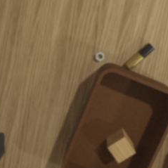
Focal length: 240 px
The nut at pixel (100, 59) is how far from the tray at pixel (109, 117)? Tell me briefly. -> 0.100 meters or so.
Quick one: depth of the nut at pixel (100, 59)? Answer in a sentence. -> The nut at pixel (100, 59) sits about 0.384 meters away.
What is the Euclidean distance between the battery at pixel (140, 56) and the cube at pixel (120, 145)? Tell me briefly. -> About 0.143 meters.
